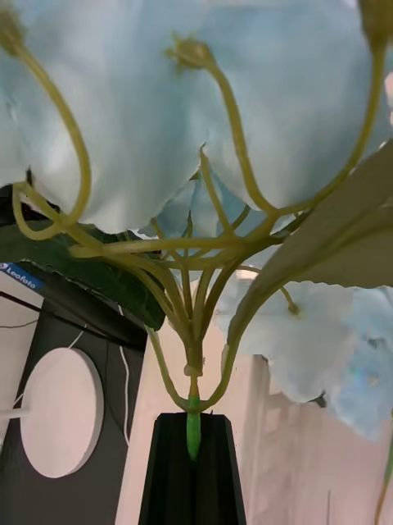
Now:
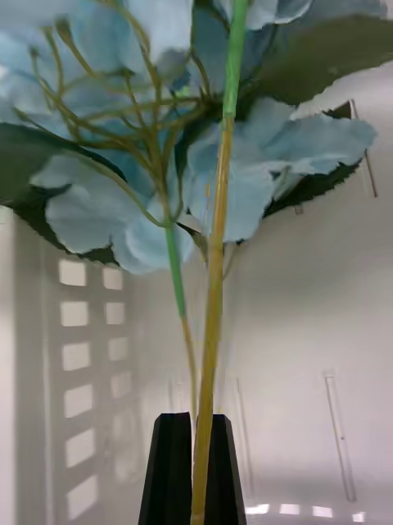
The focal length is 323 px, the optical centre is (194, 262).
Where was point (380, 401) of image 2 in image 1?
out of view
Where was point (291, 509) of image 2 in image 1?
out of view
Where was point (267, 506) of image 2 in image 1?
out of view
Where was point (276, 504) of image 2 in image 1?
out of view
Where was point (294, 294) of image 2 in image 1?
out of view
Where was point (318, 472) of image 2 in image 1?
out of view
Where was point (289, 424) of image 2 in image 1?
out of view
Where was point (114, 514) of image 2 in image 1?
out of view
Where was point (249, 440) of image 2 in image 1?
out of view
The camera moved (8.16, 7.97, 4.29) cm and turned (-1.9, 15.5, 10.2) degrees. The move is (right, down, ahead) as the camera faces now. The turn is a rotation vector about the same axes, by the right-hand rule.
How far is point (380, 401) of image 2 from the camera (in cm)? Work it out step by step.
In image 1: out of view, so can't triangulate
Estimated depth: about 19.0 cm
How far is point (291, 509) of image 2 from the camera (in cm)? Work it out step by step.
In image 1: out of view, so can't triangulate
Estimated depth: about 19.6 cm
